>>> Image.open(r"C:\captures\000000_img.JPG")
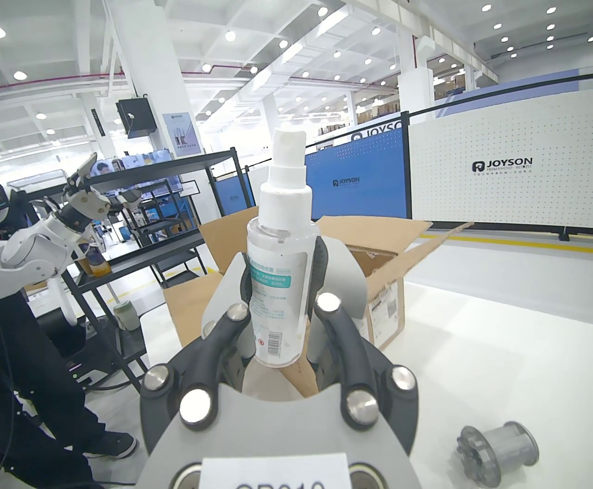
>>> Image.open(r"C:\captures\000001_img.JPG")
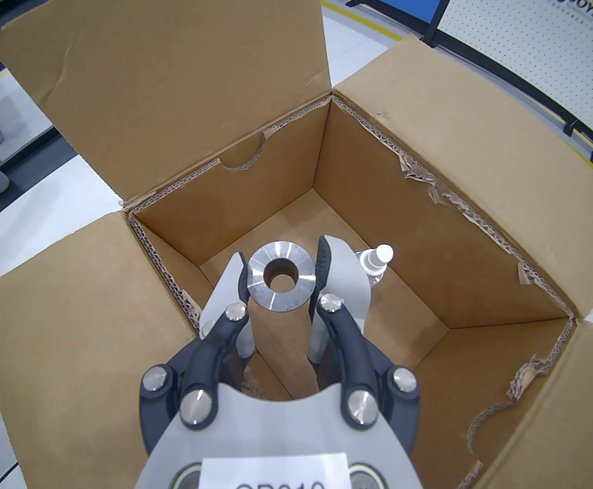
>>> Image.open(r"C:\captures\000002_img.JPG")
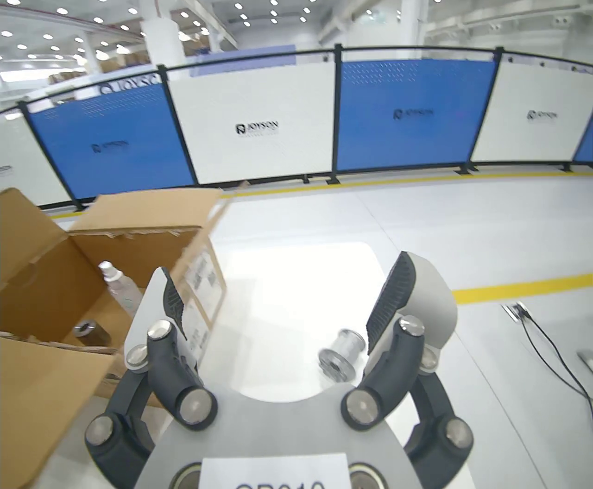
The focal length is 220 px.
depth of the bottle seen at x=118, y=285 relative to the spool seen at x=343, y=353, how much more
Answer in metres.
0.05 metres.
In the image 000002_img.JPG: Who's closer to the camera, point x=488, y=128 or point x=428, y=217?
Point x=428, y=217.
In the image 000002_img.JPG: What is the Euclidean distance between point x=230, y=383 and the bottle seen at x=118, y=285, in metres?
0.24 metres.
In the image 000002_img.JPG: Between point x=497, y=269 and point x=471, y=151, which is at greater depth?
Point x=471, y=151.
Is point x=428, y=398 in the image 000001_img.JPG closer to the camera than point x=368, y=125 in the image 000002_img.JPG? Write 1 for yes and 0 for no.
1
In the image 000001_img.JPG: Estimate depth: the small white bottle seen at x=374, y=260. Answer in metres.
0.19 metres.
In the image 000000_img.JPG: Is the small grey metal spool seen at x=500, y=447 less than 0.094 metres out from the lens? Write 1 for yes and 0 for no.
0
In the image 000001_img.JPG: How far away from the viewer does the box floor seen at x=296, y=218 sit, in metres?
0.35 metres.
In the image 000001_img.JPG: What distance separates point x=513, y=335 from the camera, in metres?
0.20 metres.
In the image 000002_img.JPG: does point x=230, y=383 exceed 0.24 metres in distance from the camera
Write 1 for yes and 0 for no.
1
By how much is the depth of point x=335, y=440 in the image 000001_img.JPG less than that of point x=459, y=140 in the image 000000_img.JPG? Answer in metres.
1.74 metres.
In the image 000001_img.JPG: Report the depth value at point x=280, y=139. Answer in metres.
0.23 metres.
